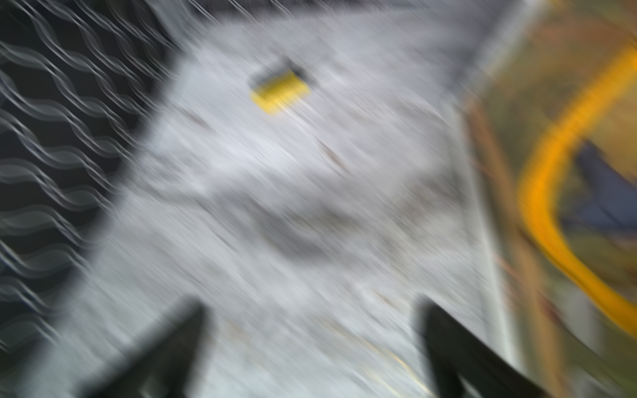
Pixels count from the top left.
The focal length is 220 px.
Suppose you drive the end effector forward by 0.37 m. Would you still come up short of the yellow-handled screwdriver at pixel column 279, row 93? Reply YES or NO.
NO.
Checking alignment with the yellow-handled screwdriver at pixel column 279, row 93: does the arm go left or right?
left
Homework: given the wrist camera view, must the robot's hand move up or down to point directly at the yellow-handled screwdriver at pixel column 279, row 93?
up
